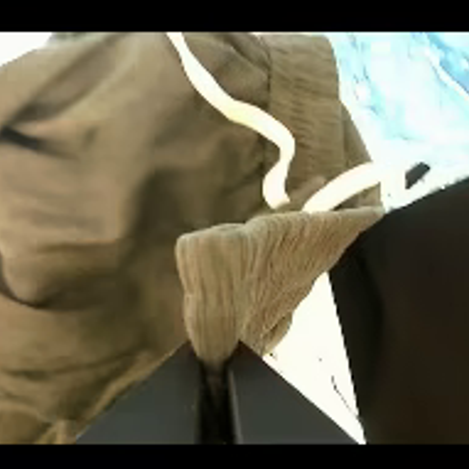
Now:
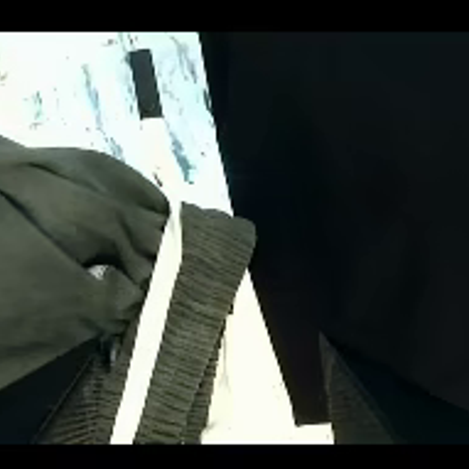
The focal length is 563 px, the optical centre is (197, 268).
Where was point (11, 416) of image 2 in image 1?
on the gripper
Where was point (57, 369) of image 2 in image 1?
on the gripper
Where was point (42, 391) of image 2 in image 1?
on the gripper
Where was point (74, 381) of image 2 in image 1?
on the gripper
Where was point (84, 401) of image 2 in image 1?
on the gripper
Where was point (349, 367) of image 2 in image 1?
on the gripper
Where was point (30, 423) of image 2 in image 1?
on the gripper
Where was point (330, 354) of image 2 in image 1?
on the gripper
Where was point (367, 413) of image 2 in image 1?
on the gripper
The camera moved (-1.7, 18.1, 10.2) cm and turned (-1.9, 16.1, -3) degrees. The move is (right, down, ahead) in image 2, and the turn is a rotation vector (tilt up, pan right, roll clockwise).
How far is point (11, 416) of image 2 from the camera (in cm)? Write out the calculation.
In image 1: it moves with the camera, so can't triangulate
Depth by eye ≈ 11.2 cm
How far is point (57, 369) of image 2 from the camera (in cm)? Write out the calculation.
In image 1: it moves with the camera, so can't triangulate
Depth by eye ≈ 13.6 cm
